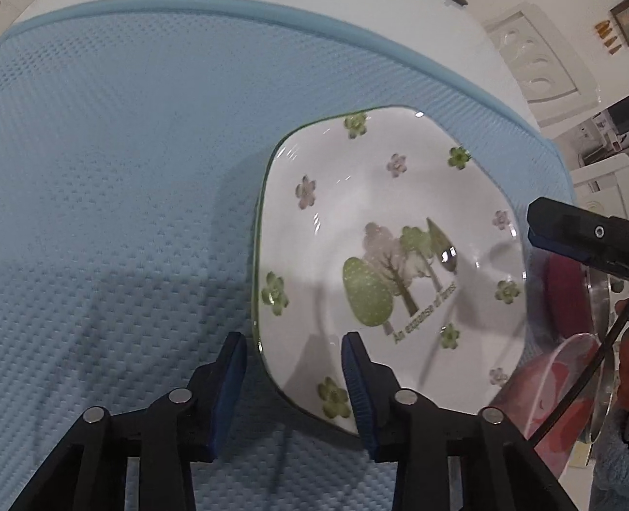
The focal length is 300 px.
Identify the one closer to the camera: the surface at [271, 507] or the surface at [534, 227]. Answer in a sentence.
Out of the surface at [271, 507] and the surface at [534, 227], closest to the camera is the surface at [271, 507].
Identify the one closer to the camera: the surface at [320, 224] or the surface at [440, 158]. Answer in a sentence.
Out of the surface at [320, 224] and the surface at [440, 158], closest to the camera is the surface at [320, 224].
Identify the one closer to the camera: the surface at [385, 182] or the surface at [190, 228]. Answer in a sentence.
Out of the surface at [385, 182] and the surface at [190, 228], closest to the camera is the surface at [190, 228].
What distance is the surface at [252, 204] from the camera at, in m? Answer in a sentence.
From the lens, the surface at [252, 204] is about 0.141 meters away.
